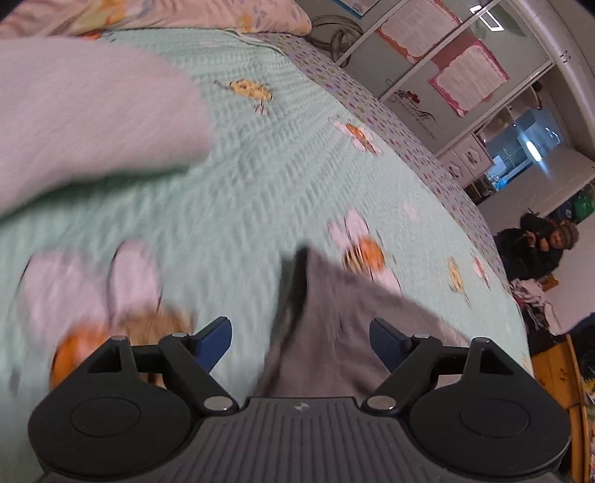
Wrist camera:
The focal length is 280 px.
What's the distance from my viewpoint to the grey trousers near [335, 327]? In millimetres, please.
It's 235 millimetres away.
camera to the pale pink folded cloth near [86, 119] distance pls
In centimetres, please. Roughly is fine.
The camera is 13 centimetres from the pale pink folded cloth near [86, 119].
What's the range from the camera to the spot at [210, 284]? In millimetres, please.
208 millimetres, roughly.
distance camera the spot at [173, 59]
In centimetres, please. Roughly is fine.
I'd say 34 centimetres.
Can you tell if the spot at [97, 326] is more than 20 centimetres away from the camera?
no
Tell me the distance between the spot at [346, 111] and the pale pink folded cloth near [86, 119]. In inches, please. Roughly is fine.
Around 28 inches.
